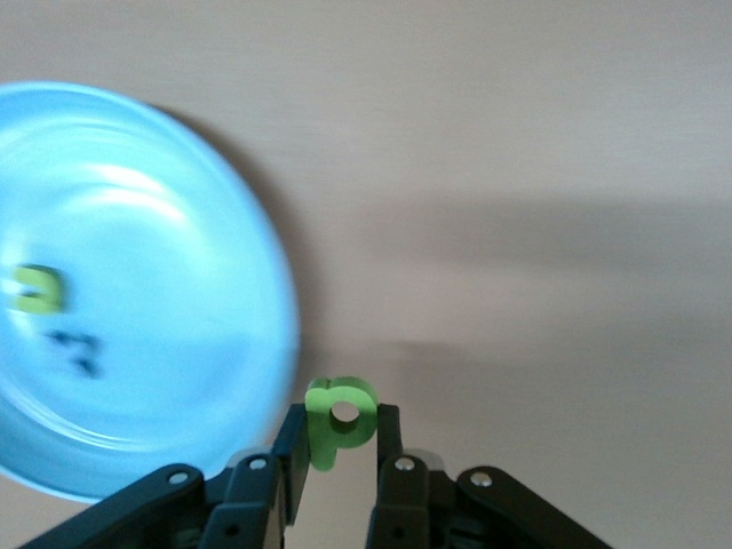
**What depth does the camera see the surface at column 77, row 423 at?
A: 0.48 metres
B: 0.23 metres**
B

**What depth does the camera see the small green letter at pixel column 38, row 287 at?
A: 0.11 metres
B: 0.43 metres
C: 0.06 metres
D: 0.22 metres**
D

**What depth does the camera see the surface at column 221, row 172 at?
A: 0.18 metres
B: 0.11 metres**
A

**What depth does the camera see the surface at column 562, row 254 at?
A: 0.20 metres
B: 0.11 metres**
A

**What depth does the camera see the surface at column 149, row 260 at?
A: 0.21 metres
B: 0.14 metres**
A

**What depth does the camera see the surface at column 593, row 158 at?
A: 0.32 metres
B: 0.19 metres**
B

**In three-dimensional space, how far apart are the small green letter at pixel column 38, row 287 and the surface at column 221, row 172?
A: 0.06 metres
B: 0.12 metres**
B

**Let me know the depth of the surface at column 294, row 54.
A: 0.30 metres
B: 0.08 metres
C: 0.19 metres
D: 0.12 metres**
C

